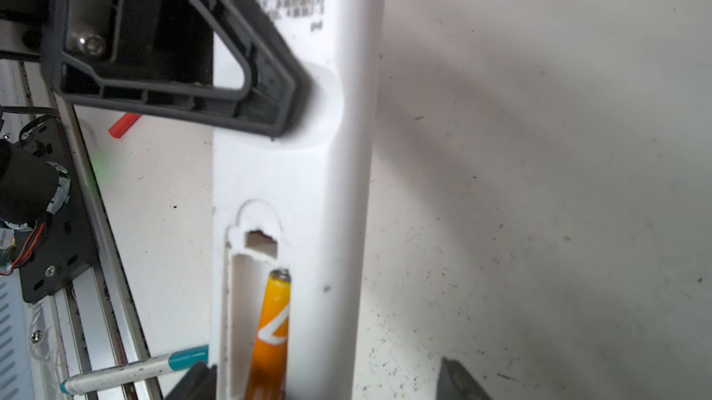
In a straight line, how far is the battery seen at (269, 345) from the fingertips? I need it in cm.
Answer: 1.6 cm
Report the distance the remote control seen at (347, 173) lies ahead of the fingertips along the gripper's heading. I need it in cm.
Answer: 1.4 cm
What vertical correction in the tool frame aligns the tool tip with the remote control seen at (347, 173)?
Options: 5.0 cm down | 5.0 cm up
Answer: 5.0 cm up
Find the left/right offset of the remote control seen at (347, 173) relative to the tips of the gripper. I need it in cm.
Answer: 0.6 cm to the right
